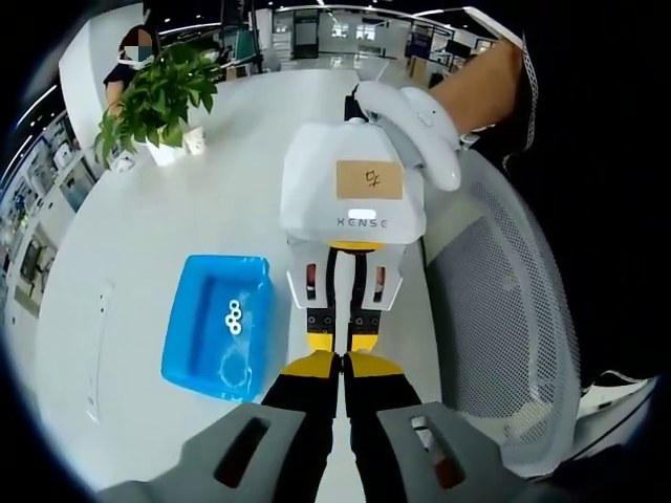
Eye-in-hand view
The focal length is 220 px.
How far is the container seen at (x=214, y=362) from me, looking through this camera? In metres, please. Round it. 0.22 m
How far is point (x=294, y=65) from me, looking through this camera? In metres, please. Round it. 2.85 m
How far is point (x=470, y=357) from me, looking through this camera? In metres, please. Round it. 0.23 m
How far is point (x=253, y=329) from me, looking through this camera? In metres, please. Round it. 0.21 m
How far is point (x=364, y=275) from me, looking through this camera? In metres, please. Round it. 0.16 m
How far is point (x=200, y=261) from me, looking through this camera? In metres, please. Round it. 0.25 m
